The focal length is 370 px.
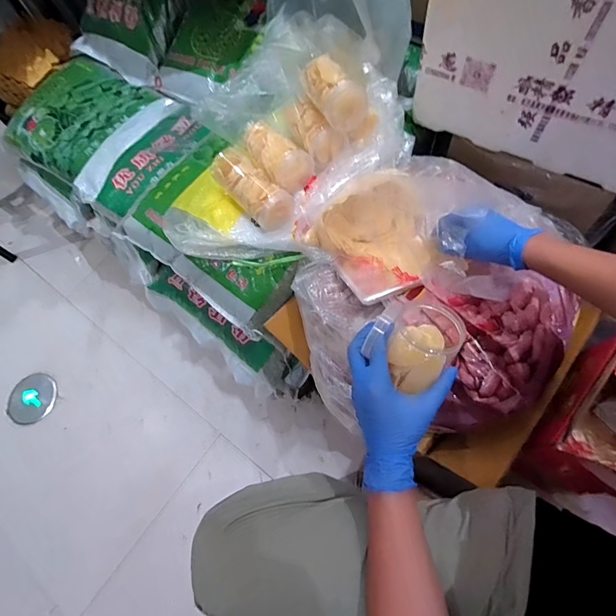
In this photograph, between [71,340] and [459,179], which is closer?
[459,179]

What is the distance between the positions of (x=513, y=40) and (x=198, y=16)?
783 mm

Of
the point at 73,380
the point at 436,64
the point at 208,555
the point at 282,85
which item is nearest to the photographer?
the point at 208,555

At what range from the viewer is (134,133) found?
0.96 meters

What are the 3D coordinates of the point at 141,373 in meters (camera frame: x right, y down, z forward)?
(-0.546, 0.214, 1.223)

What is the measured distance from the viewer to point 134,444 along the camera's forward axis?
3.723ft

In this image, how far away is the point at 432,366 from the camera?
425 millimetres

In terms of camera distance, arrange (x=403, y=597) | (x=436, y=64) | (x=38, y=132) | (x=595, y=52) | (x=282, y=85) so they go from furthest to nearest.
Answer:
1. (x=38, y=132)
2. (x=282, y=85)
3. (x=436, y=64)
4. (x=595, y=52)
5. (x=403, y=597)

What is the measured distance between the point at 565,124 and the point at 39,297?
1583 mm

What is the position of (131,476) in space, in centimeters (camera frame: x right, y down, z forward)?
(-51.6, 49.1, 108.9)

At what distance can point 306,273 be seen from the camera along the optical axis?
0.67 m

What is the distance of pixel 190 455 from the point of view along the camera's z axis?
3.640 feet

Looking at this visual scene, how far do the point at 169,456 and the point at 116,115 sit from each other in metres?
0.96

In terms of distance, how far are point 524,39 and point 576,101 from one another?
125 millimetres

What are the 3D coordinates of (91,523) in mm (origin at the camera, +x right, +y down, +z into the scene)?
(-595, 591, 1024)

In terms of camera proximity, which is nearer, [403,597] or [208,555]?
[403,597]

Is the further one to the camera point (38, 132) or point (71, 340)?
point (71, 340)

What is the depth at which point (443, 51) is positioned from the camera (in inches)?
24.69

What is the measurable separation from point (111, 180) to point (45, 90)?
46.1cm

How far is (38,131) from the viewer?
98.7 cm

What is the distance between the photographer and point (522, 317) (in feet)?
1.74

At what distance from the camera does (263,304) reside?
0.73 m

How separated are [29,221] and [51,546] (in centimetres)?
113.7
